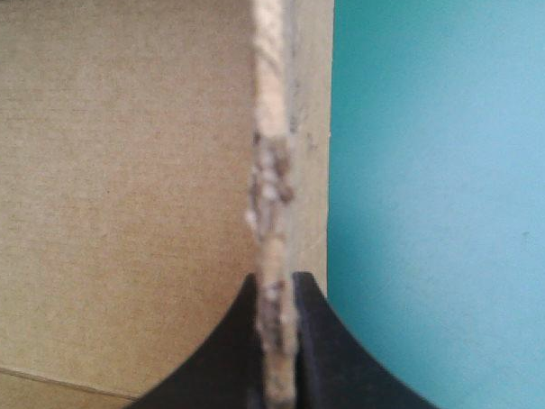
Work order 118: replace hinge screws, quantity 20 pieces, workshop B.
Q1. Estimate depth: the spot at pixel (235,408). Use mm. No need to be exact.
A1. Approximately 63 millimeters.

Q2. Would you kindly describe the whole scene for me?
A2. This is a very close view of a flat brown surface that looks like cardboard on the left, with a plain teal-blue area on the right. A blurry, worn-looking pale edge runs vertically through the middle. Dark shapes, probably parts of the gripper, show at the bottom.

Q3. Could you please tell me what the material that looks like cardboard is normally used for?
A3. Packaging and making boxes

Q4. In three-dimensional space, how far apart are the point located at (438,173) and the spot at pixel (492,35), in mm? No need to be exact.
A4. Approximately 107 millimeters.

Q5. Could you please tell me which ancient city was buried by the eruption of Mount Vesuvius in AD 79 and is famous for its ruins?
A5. Pompeii

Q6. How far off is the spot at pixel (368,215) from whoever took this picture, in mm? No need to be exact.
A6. Approximately 317 millimeters.

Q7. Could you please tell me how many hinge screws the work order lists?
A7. 20 pieces

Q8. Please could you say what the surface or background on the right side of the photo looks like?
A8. It is a plain, smooth-looking teal-blue surface.

